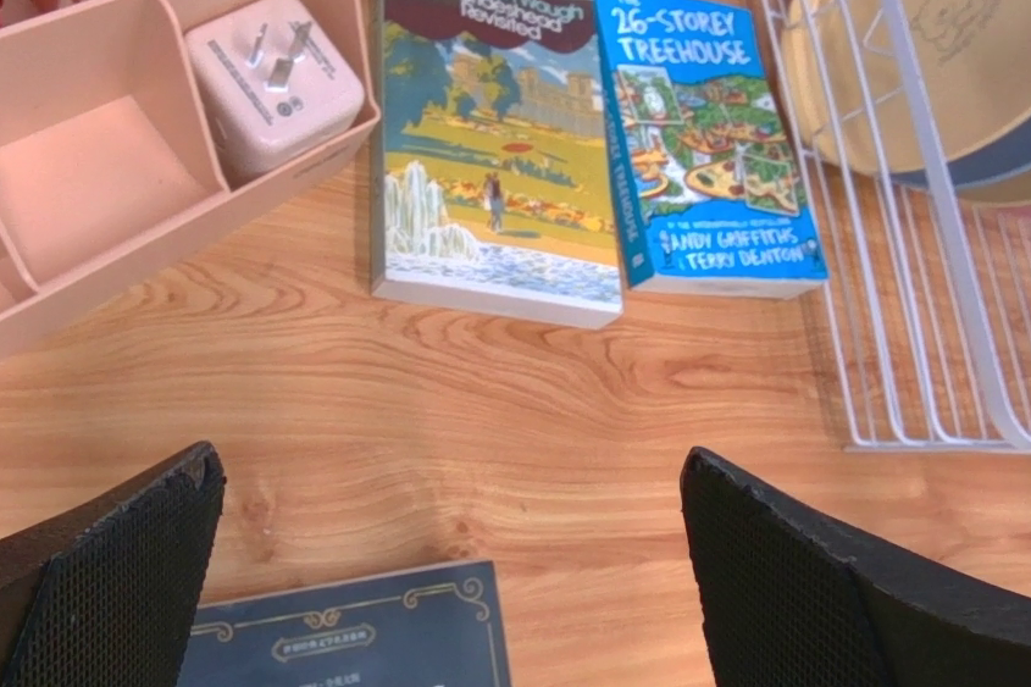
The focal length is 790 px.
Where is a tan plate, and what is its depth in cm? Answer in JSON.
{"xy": [1008, 17], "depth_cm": 44.9}
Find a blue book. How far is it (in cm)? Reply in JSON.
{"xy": [715, 221], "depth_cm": 45.6}
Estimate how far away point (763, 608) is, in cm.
10.8
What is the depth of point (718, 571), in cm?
12.7
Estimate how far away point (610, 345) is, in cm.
42.6
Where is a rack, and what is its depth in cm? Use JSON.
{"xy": [1013, 312], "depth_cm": 62.4}
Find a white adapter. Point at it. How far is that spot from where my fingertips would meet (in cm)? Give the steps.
Where the fingertips would meet: pixel (448, 466), depth ≈ 14.9 cm
White adapter: pixel (276, 75), depth ≈ 30.5 cm
Forward = object depth − fingertip depth = 30.5 − 14.9 = 15.6 cm
Right of the fingertips ≈ -6.7 cm
Down from the fingertips ≈ -13.1 cm
Distance = √(forward² + right² + down²) = √(15.6² + (-6.7)² + (-13.1)²) = 21.4 cm
